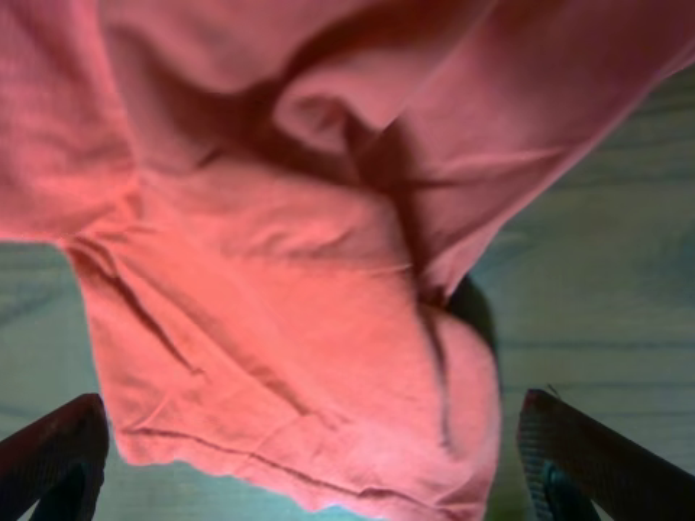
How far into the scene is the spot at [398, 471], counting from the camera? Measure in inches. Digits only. 8.8
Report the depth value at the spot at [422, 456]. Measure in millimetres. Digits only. 211
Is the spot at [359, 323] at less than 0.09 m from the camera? No
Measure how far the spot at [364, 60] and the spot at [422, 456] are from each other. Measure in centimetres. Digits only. 16.5
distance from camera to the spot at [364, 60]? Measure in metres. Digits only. 0.135
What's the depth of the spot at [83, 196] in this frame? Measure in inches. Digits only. 6.1
